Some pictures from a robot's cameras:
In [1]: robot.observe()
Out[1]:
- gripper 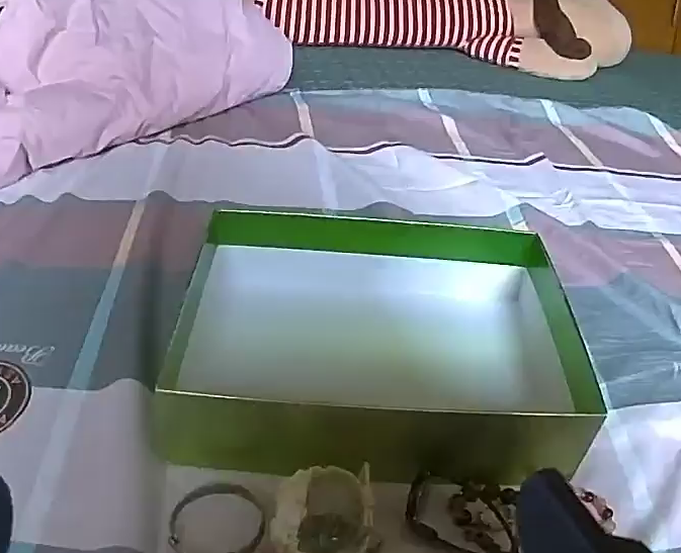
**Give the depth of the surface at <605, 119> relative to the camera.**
945 mm

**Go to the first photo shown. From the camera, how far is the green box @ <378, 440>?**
368 mm

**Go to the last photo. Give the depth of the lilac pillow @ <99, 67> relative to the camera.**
715 mm

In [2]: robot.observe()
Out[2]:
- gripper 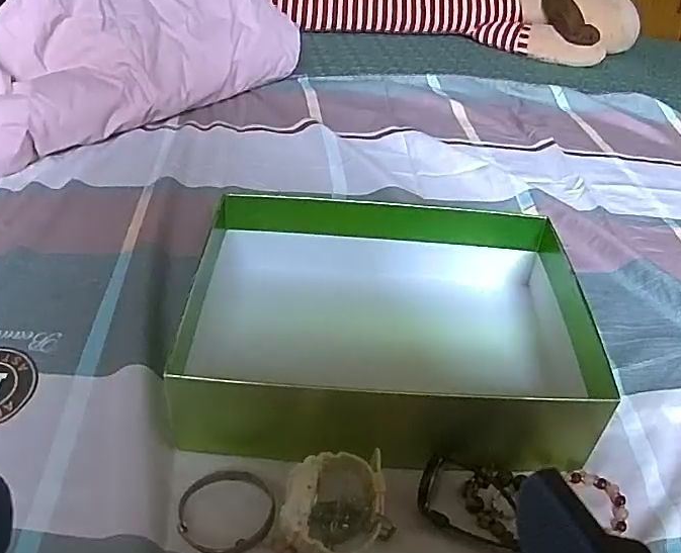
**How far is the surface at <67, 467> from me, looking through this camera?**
365 mm

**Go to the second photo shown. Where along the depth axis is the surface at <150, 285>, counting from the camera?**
518 mm

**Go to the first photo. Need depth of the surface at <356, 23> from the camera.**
1160 mm

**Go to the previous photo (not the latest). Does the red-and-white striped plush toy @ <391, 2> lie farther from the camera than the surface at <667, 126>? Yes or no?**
yes

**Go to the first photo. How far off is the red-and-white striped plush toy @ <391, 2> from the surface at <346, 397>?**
957 mm

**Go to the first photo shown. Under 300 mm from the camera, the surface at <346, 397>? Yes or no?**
no

